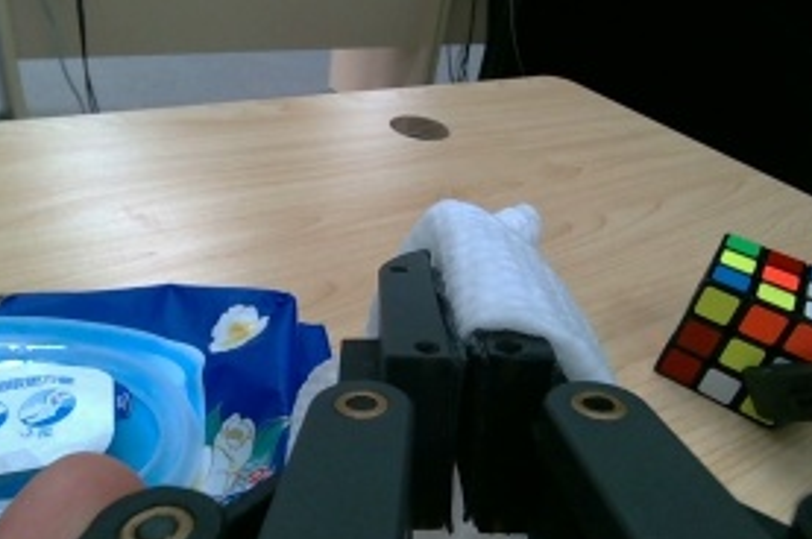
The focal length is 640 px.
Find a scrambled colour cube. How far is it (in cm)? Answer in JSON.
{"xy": [766, 314], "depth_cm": 26.7}
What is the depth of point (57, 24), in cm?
136.9
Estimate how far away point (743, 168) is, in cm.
53.7
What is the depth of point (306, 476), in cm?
6.1
